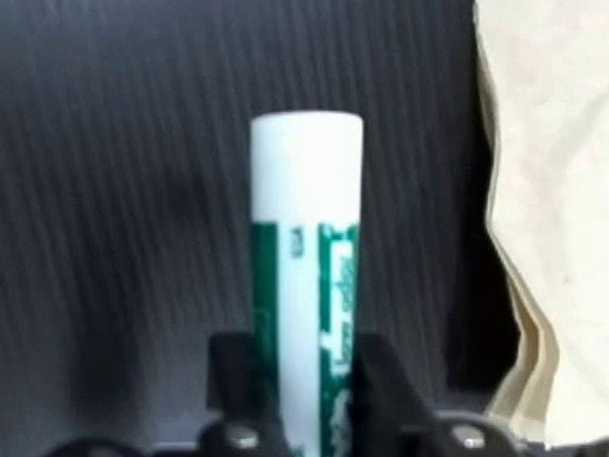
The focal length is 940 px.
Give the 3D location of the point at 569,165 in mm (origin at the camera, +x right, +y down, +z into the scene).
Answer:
(62, -14, 244)

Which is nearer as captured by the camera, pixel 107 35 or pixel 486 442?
pixel 486 442

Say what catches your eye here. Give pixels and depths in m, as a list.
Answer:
- slim green-and-white marker (307, 169): 0.153 m

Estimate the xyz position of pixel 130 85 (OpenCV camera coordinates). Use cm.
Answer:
(-3.7, -3.1, 20.2)

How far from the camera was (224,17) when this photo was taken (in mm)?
207

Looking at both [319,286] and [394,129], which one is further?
[394,129]

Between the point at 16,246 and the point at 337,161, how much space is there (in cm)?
8.0

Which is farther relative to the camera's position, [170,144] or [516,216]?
[516,216]

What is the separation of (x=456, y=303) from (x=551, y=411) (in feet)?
0.115

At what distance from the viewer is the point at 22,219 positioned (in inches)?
7.76

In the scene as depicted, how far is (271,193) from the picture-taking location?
15.5cm

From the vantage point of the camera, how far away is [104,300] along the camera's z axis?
20.6cm

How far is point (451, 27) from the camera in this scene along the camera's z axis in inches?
8.97

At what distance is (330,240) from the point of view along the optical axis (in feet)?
0.505

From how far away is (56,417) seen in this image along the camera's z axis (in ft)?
0.676

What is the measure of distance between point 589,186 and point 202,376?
0.104m

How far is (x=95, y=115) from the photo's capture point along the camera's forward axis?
20.0cm
